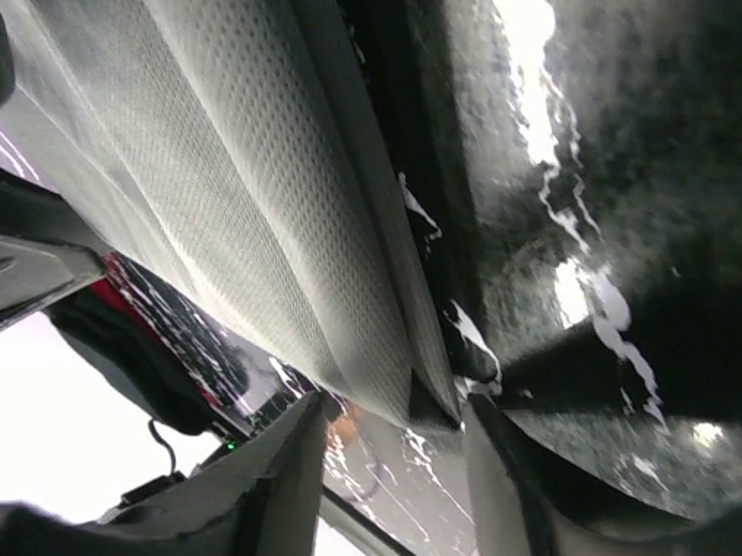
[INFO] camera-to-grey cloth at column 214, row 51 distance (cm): 7.6
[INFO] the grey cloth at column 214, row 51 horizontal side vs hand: left
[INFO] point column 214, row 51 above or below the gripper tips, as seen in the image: above
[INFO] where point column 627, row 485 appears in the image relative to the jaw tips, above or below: below
